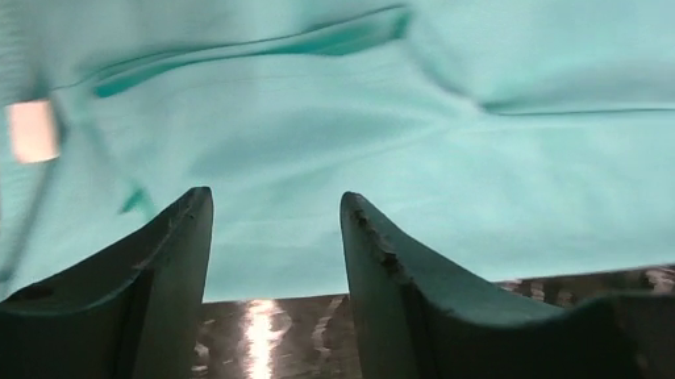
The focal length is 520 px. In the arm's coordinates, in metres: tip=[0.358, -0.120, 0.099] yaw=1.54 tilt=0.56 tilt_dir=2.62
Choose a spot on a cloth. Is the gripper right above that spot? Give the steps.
Cloth: pixel (244, 55)
Where the gripper would land: (222, 107)
Error right in the picture ≈ 0.010 m
Error up in the picture ≈ 0.022 m
Picture right, in the arm's axes = (cos(yaw), sin(yaw)) = (cos(1.54), sin(1.54)) = (0.031, 1.000)
Picture up, in the arm's axes = (-sin(yaw), cos(yaw)) = (-1.000, 0.031)
Move = error right × picture right + error up × picture up = 0.010 × (0.031, 1.000) + 0.022 × (-1.000, 0.031) = (-0.022, 0.011) m
Target = tip + move = (0.358, -0.120) + (-0.022, 0.011) = (0.336, -0.109) m
Length of the move = √((-0.022)² + 0.011²) = 0.025 m
Lined up (within 0.02 m)? 0.025 ≥ 0.02, so no
